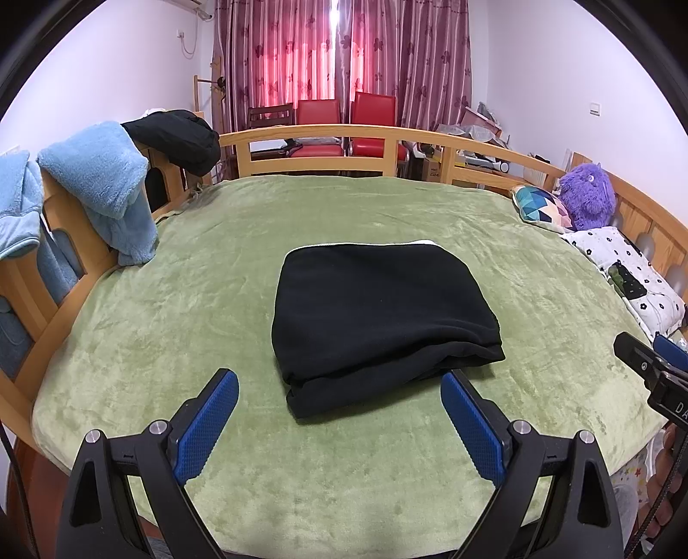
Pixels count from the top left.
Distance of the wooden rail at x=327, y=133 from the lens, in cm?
Estimated at 96.2 cm.
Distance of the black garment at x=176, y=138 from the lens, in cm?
Estimated at 63.1 cm.
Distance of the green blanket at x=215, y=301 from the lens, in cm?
Estimated at 49.1 cm.
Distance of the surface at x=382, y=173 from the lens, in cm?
Estimated at 109.1 cm.
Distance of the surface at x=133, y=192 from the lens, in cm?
Estimated at 47.5 cm.
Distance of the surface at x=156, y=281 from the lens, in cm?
Estimated at 54.2 cm.
